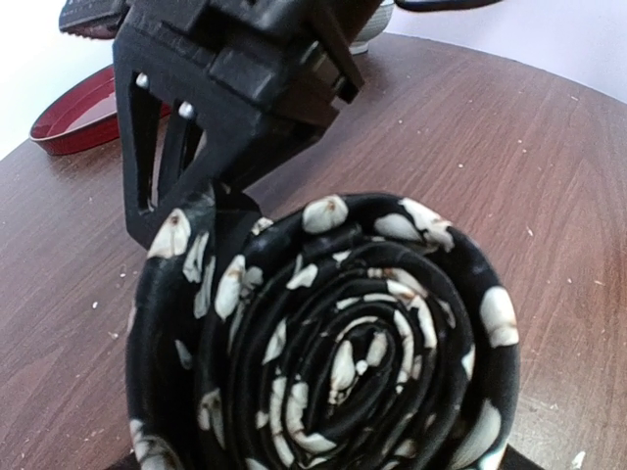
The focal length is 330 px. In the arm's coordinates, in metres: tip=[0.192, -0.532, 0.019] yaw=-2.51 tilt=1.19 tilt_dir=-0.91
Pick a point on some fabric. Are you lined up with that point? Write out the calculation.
Fabric: at (338, 335)
Spot straight below the gripper: (325, 412)
Offset right in the picture: about 0.006 m
Offset up in the picture: about 0.007 m
Picture right, in the arm's axes = (cos(yaw), sin(yaw)) = (cos(-2.51), sin(-2.51)) = (-0.807, -0.590)
Picture up, in the arm's axes = (-sin(yaw), cos(yaw)) = (0.590, -0.807)
Move = offset right * picture right + offset up * picture up = 0.006 * (-0.807, -0.590) + 0.007 * (0.590, -0.807) = (-0.001, -0.009) m
New position = tip + move = (0.192, -0.532) + (-0.001, -0.009) = (0.191, -0.541) m
Length of the move = sqrt((-0.001)^2 + (-0.009)^2) = 0.009 m
Lined up (within 0.02 m)? 0.009 < 0.02, so yes
